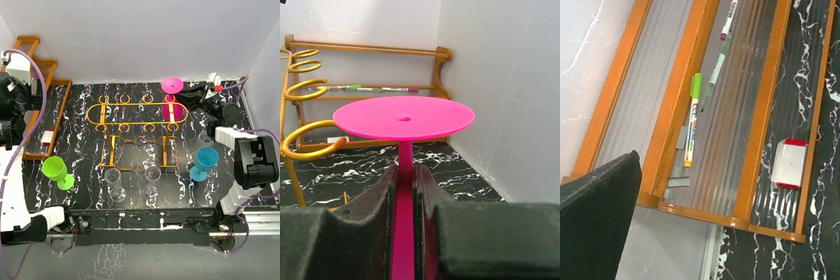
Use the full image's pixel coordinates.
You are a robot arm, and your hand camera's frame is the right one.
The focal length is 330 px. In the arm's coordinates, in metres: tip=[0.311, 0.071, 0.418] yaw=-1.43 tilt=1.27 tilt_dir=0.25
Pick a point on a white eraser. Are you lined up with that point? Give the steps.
White eraser: pixel (789, 164)
Where the gripper would land if lowered straight down: (825, 227)
Error right in the picture ≈ -0.047 m
Error up in the picture ≈ 0.098 m
Picture right, in the arm's axes = (cos(yaw), sin(yaw)) = (cos(-1.43), sin(-1.43)) = (0.140, -0.990)
Picture up, in the arm's axes = (-sin(yaw), cos(yaw)) = (0.990, 0.140)
Move = error right × picture right + error up × picture up = -0.047 × (0.140, -0.990) + 0.098 × (0.990, 0.140) = (0.090, 0.060) m
Goal = tip + move = (0.311, 0.071) + (0.090, 0.060) = (0.401, 0.131) m
Distance to move = √(0.090² + 0.060²) = 0.108 m
Lined up (within 0.02 m)? 0.108 ≥ 0.02, so no
